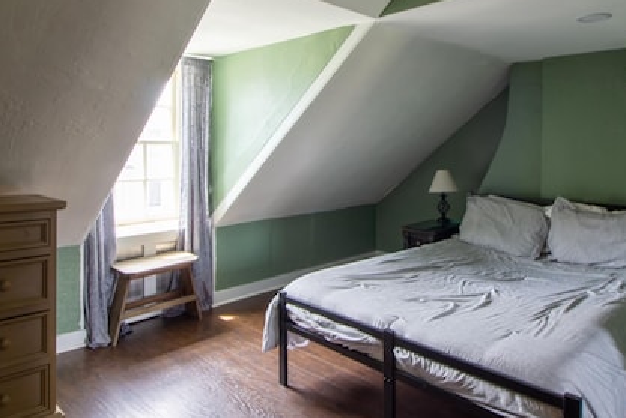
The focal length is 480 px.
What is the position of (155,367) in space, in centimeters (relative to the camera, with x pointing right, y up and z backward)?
(-94, -96, -316)

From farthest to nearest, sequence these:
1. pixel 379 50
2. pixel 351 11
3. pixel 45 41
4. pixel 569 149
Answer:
pixel 569 149, pixel 379 50, pixel 351 11, pixel 45 41

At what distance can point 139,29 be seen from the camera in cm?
215

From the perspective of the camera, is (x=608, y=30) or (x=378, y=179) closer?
(x=608, y=30)

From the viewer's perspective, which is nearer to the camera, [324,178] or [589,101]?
[589,101]

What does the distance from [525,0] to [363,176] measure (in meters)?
2.50

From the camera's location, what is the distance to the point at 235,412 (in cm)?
260

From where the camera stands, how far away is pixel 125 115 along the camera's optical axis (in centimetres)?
255

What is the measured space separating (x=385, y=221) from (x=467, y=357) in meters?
3.47

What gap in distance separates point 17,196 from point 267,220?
221 centimetres

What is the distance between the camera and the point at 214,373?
9.98 ft

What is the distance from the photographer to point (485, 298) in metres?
2.47

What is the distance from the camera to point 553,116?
365cm

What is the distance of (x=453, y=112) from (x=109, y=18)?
10.1 feet

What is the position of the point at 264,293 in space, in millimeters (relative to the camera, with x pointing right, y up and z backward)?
(-422, -754, -4514)

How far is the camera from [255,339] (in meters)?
3.54

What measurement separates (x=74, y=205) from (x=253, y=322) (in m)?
1.55

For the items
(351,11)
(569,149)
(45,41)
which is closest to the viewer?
(45,41)

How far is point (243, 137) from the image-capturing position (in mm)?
3746

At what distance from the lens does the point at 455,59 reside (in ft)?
11.5

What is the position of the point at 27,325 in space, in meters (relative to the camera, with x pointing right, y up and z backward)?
(-1.25, -0.51, -2.34)

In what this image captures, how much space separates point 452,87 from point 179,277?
105 inches

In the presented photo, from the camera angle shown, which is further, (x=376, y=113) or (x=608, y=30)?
(x=376, y=113)
